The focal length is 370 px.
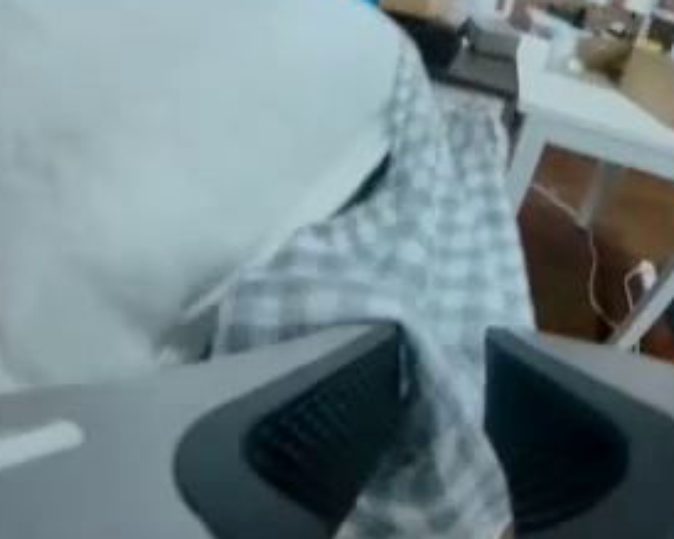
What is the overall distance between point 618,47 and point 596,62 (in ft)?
0.302

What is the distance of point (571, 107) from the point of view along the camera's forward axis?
22.40 inches

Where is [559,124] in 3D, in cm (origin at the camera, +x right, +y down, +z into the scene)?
(41.1, -25.6, 56.8)

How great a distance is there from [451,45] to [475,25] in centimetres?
26.2

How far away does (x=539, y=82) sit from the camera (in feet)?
2.135

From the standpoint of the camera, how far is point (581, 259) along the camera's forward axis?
1.347 meters

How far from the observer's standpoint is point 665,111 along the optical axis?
54.8cm

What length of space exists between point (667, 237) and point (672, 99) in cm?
128.8

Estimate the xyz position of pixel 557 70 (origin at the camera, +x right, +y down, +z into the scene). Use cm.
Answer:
(53.8, -47.8, 71.6)

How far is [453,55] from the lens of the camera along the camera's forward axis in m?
0.658

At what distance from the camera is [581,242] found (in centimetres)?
141.0

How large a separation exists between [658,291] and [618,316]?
1.566ft

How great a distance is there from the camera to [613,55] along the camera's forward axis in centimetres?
67.8

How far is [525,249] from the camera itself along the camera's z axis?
139.8cm

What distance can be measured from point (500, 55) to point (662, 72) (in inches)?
16.40

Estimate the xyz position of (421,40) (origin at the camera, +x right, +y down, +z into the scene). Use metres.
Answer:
(0.159, -0.466, 0.651)

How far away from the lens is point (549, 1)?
6.104 feet
